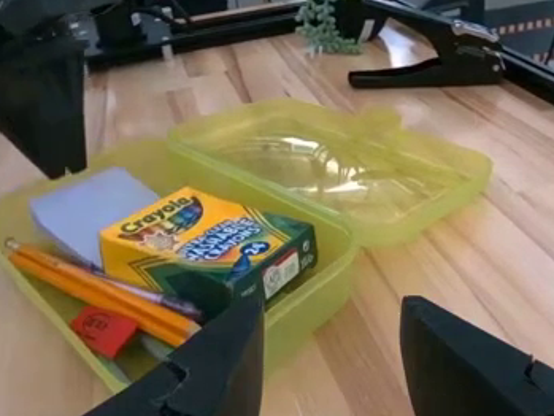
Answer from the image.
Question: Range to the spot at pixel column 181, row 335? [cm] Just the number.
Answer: 24.8

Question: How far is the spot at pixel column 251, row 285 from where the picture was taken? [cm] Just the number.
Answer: 25.7

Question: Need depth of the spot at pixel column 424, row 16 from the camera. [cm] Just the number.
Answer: 47.7

